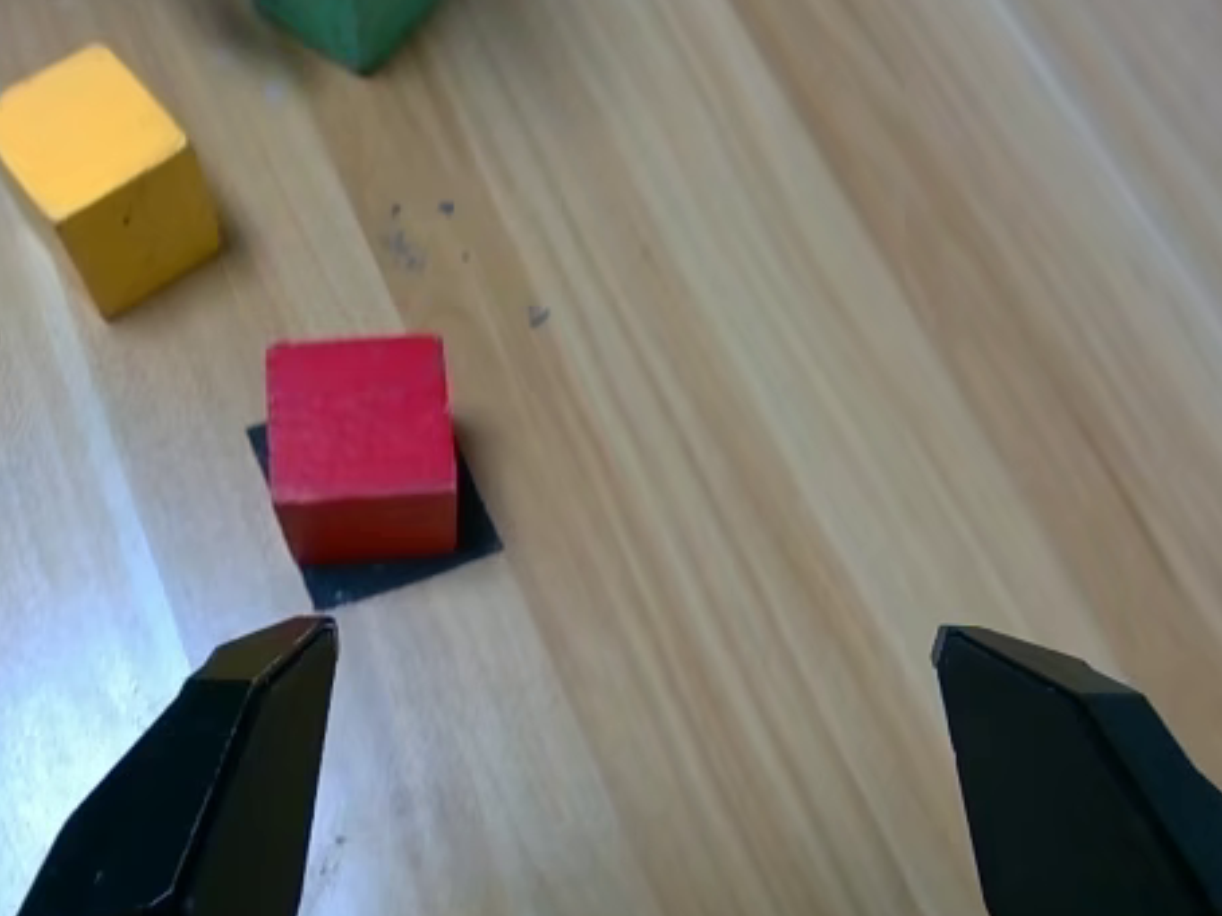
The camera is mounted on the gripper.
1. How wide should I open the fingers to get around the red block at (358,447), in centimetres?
4.0 centimetres
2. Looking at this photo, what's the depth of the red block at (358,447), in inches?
9.0 inches
